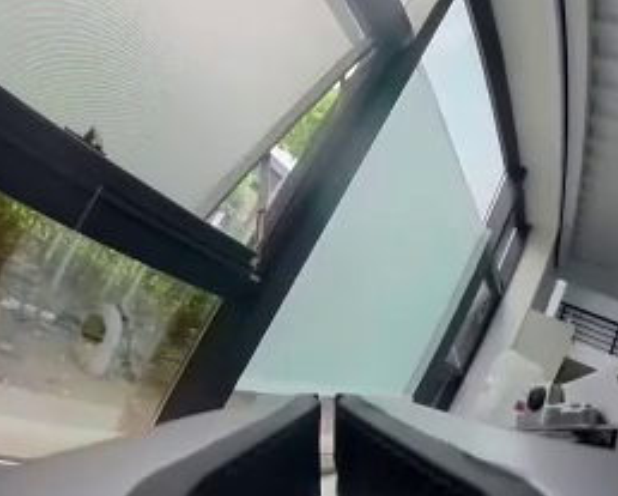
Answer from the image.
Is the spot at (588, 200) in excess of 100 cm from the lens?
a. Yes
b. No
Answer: a. Yes
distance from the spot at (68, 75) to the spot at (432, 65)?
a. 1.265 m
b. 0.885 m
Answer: a. 1.265 m
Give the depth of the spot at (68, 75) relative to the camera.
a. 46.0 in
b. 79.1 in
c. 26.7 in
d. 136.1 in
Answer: c. 26.7 in
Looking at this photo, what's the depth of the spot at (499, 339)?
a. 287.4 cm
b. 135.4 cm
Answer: a. 287.4 cm
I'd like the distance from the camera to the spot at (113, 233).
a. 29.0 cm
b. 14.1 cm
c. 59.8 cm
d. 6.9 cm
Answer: c. 59.8 cm
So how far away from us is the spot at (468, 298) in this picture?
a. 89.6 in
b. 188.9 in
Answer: a. 89.6 in
